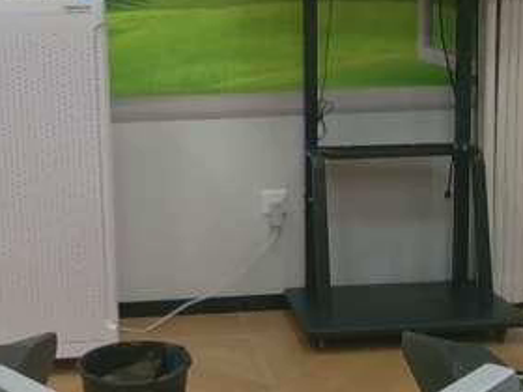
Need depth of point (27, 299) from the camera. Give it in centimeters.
Approximately 199.5 cm
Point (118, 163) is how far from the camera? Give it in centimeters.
Approximately 246.3 cm
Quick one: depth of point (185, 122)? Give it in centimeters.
Approximately 247.9 cm
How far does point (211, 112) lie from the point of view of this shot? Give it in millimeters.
Approximately 2488 mm
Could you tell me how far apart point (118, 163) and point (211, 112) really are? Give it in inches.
Approximately 14.2 in
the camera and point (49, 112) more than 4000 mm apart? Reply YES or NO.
NO
